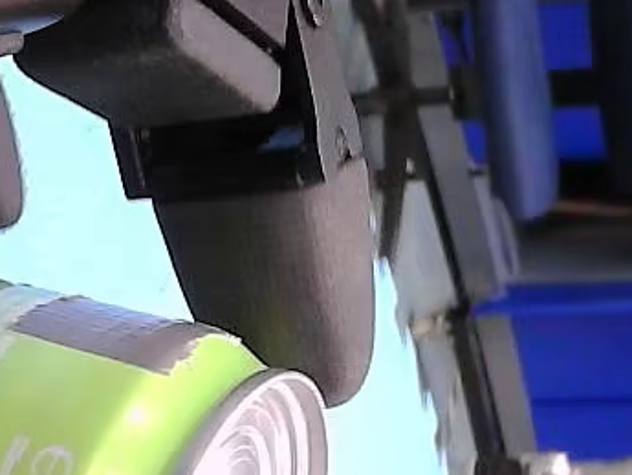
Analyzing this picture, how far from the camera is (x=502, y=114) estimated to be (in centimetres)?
195.8

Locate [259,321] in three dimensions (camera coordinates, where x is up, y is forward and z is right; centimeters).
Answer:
(-1.0, 15.4, -0.7)

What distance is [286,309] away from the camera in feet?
0.499

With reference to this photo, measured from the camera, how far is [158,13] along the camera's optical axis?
114 mm

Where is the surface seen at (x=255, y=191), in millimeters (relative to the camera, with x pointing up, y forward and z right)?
(5, 145, -7)

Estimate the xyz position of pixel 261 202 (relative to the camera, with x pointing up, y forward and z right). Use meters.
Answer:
(0.004, 0.146, -0.006)

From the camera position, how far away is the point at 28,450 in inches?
4.15

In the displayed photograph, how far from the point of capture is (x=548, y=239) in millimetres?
3087

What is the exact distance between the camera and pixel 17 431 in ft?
0.350

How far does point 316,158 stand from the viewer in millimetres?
142

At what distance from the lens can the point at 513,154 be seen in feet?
6.481

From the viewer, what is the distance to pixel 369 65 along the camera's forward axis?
8.090 feet
